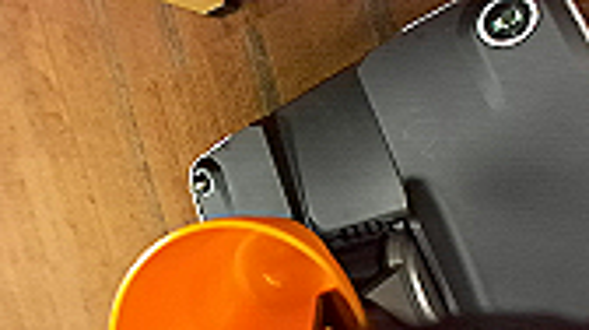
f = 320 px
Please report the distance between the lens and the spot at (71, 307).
160.1 centimetres or so.

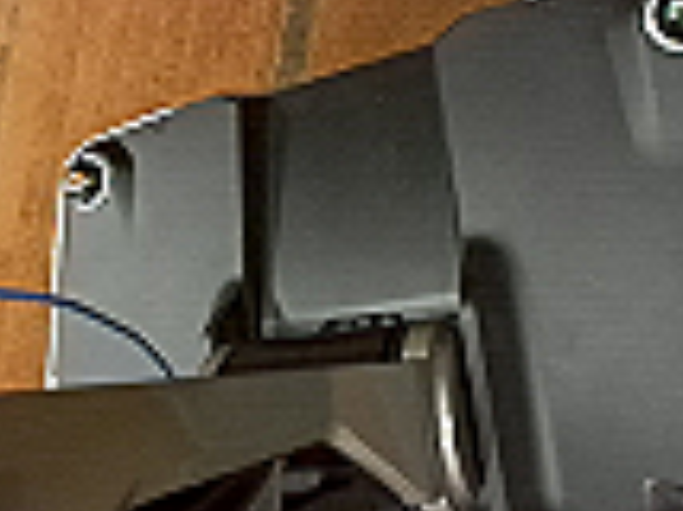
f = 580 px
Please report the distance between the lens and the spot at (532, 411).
37.3 centimetres or so.

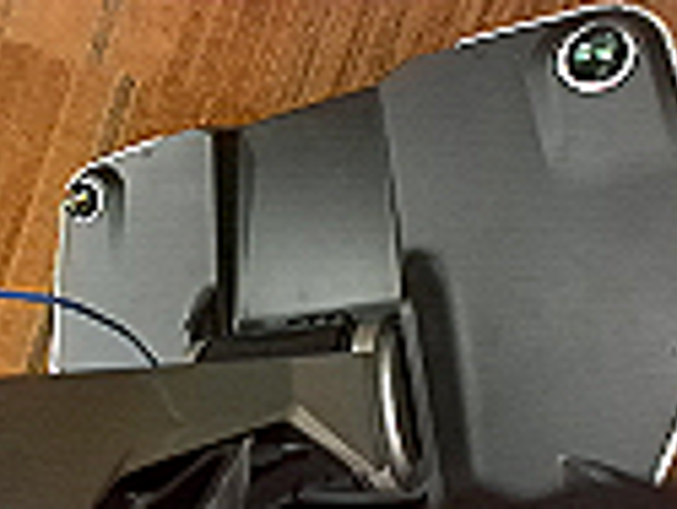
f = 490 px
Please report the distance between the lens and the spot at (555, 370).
36.9 centimetres or so.

